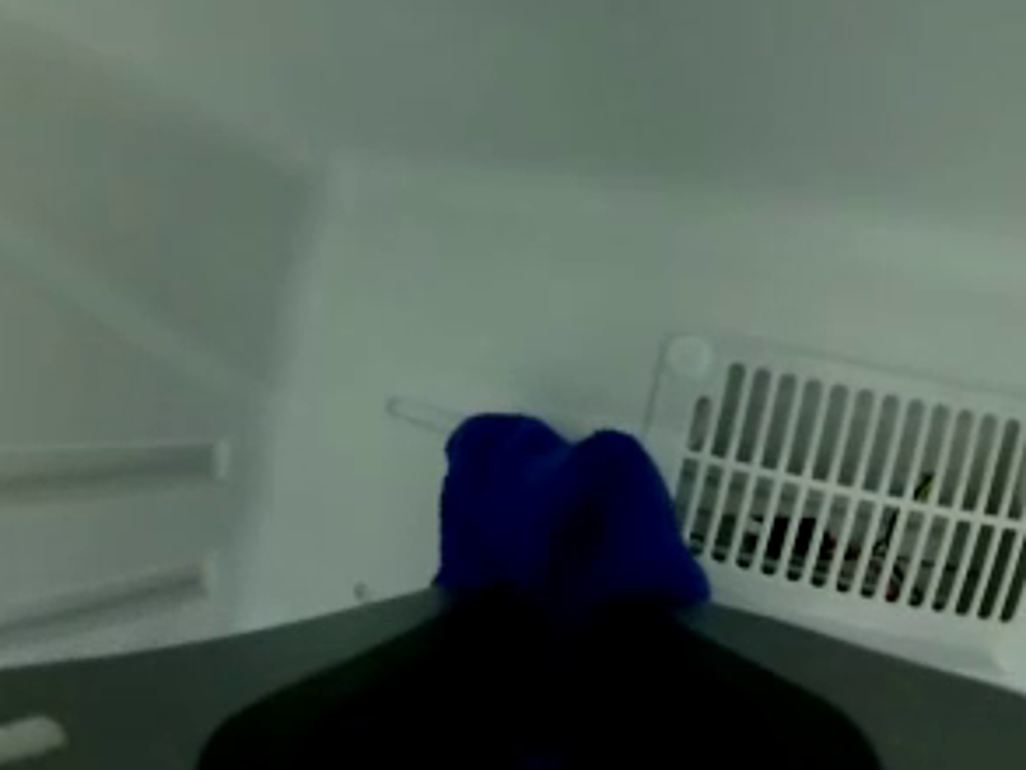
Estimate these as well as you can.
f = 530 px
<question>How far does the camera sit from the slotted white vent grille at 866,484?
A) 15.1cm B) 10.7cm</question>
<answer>B) 10.7cm</answer>
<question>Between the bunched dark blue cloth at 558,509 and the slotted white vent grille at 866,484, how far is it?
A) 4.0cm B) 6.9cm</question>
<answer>B) 6.9cm</answer>
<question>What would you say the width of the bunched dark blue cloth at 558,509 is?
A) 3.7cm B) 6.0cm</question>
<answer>A) 3.7cm</answer>
